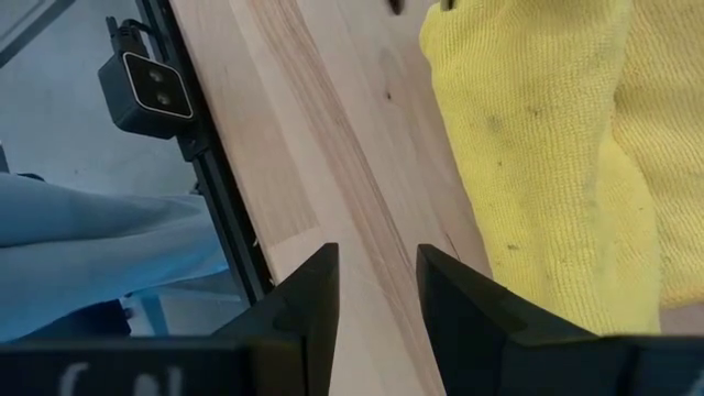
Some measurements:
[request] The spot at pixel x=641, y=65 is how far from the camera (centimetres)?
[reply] 16.2 centimetres
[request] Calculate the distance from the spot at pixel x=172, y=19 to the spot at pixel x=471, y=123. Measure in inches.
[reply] 10.0 inches
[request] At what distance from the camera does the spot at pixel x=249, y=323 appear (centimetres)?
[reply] 6.1 centimetres
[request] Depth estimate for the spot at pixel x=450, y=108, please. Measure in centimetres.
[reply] 18.2 centimetres
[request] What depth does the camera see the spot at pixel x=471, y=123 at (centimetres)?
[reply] 17.1 centimetres
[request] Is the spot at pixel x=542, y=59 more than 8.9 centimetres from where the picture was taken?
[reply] yes
